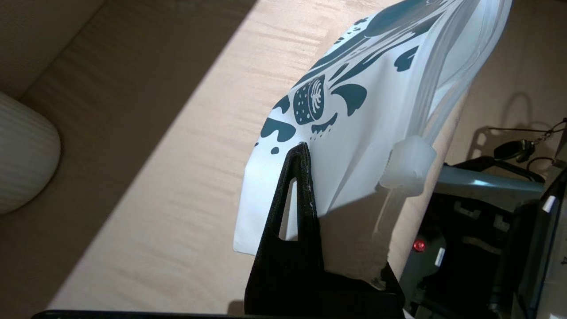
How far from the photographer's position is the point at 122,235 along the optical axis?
21.2 cm

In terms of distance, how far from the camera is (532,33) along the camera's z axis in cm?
114.8

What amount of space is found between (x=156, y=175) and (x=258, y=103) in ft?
0.328

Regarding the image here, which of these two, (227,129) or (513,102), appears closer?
(227,129)

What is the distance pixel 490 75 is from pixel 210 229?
1.312 m

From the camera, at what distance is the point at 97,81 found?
0.264 m

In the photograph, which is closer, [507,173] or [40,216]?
[40,216]

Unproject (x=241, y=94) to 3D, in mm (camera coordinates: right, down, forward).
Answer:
(-34, -59, 243)

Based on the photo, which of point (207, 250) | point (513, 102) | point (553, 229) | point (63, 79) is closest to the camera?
point (207, 250)

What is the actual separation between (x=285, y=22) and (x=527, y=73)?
1.284 meters

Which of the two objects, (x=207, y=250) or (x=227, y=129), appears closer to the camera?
(x=207, y=250)

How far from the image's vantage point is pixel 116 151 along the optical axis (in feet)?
0.778

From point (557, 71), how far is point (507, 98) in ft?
0.765

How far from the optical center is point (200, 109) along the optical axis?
242mm

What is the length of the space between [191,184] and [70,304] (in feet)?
0.376

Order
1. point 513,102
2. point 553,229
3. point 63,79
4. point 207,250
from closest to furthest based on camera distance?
point 207,250 < point 63,79 < point 553,229 < point 513,102

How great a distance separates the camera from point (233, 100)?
242mm

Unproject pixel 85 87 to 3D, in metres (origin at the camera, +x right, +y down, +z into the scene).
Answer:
(-0.181, -0.071, 0.263)

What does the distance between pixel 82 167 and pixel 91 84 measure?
3.27 inches

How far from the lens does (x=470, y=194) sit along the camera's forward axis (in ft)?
2.300

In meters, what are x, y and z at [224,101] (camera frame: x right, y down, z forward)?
(-0.048, -0.053, 0.242)

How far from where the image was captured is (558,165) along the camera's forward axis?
369 mm

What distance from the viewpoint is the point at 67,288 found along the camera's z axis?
202 millimetres
